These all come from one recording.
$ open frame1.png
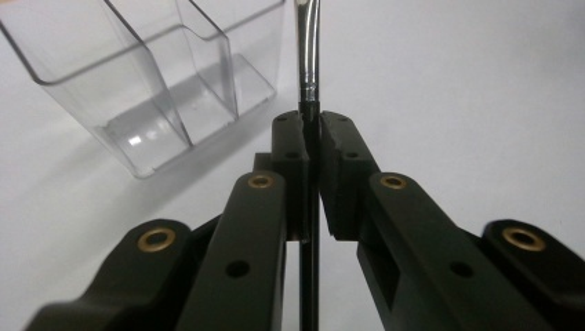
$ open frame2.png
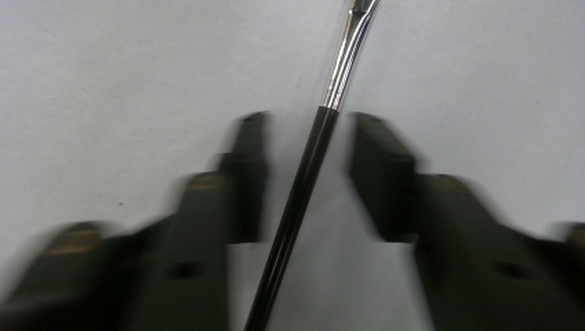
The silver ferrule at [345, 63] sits 10.8 centimeters from the camera.
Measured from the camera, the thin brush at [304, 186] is 10.9 centimeters away.
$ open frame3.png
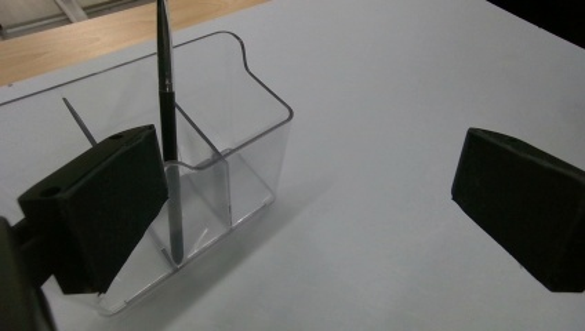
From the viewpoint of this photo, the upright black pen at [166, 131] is 15.1 centimeters away.
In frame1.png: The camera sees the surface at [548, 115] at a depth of 26.6 centimeters.
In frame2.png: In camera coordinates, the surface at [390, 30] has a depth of 10.8 centimeters.
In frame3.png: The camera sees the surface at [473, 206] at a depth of 8.4 centimeters.
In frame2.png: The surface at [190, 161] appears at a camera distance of 10.8 centimeters.
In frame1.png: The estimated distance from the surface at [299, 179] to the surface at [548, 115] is 29.2 centimeters.
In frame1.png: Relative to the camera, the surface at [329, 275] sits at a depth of 19.2 centimeters.
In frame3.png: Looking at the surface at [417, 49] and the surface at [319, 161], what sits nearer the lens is the surface at [319, 161].
